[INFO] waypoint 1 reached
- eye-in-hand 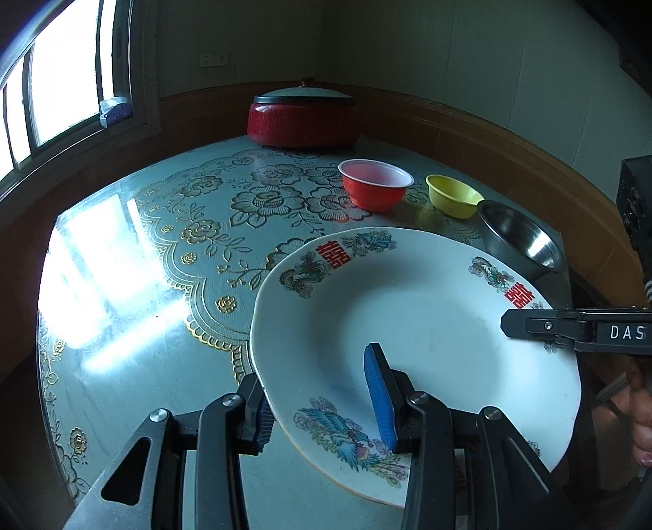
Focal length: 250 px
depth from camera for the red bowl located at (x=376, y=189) 0.321 metres
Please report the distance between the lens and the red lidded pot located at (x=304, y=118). 0.504 metres
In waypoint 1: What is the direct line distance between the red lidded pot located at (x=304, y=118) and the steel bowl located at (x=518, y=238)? 0.526 metres
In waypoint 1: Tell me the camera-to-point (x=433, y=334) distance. 0.149 metres
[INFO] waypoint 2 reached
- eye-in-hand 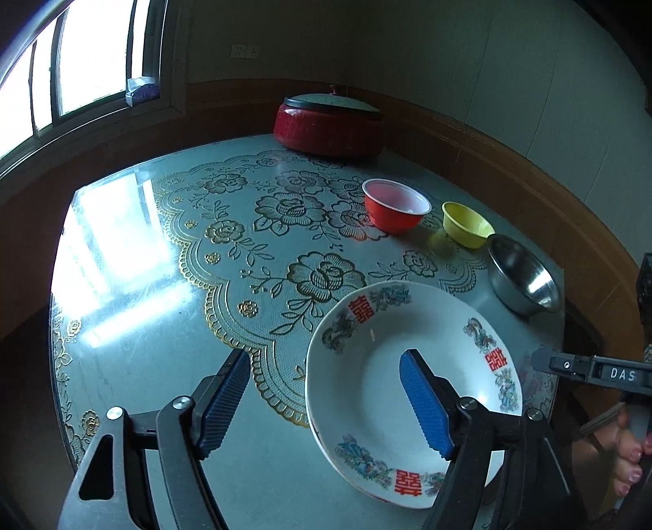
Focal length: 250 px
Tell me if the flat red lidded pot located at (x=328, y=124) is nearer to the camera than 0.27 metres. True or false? false
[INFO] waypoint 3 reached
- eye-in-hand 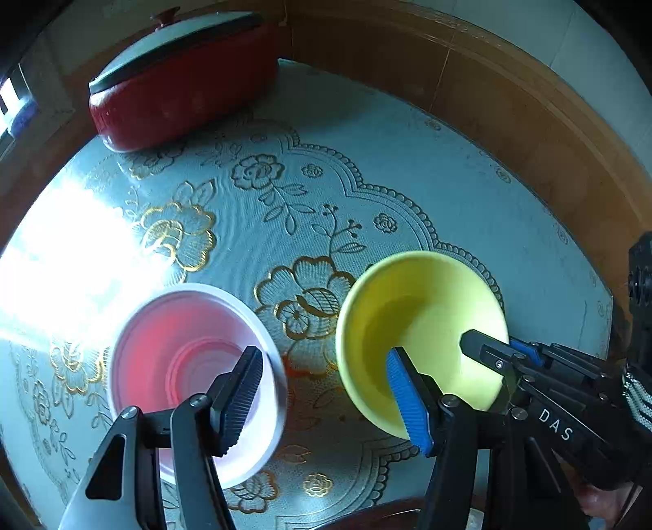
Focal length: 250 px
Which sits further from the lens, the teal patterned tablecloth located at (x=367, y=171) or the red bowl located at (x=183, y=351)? the teal patterned tablecloth
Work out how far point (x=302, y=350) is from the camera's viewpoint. 0.170 metres
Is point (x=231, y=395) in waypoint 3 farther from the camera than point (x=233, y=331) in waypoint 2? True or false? false
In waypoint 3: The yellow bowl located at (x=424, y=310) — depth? 0.168 metres
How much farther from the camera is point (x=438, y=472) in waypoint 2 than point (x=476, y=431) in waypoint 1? 0.073 metres
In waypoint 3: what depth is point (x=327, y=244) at 0.204 metres
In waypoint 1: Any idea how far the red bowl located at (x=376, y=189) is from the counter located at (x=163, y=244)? 0.301 metres
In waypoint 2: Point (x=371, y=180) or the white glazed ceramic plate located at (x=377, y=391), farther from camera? point (x=371, y=180)
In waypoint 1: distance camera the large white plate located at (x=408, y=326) 0.151 metres
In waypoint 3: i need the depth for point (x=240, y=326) 0.133 metres
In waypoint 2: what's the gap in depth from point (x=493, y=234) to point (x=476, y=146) 0.674 metres
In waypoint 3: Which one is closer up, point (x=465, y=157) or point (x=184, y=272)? point (x=184, y=272)
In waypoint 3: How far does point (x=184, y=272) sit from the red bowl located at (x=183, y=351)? 0.071 metres
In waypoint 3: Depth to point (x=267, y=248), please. 0.200 metres
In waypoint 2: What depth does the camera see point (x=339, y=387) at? 0.178 metres
